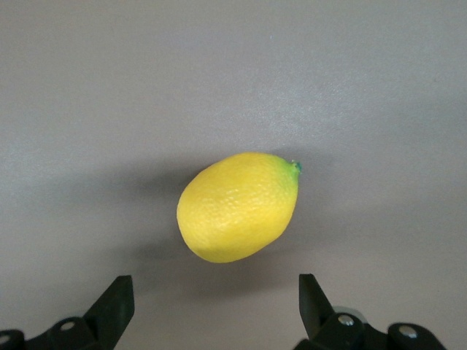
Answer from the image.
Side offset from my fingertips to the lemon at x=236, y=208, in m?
Right 0.011 metres
